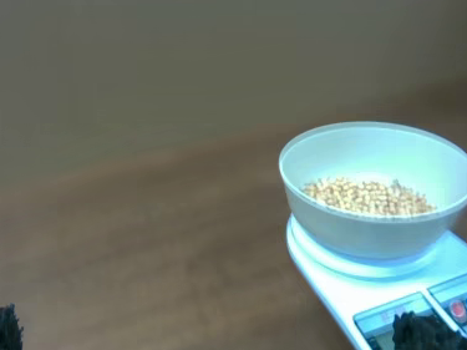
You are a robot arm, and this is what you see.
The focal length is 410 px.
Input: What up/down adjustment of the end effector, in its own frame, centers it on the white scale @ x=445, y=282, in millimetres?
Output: down 151 mm
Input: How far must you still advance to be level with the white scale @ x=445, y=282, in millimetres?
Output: 203 mm
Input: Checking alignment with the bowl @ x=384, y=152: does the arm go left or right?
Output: right
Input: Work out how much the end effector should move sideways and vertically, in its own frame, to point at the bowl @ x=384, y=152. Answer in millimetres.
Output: right 177 mm / down 81 mm
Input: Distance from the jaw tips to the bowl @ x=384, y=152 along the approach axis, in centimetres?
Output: 33.1 cm
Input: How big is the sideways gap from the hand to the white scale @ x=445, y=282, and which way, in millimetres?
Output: right 195 mm
